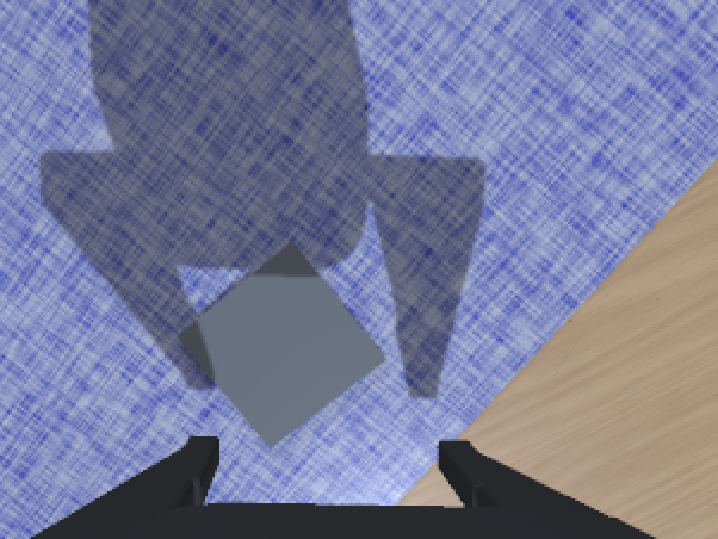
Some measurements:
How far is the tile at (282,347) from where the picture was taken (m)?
0.167 meters
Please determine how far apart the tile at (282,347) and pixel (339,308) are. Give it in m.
0.022 meters
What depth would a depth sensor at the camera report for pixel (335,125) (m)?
0.171 meters
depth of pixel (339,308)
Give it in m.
0.168 meters
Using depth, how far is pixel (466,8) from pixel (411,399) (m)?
0.117 meters
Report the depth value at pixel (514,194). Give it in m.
0.176 meters
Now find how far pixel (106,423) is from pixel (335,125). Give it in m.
0.120 meters
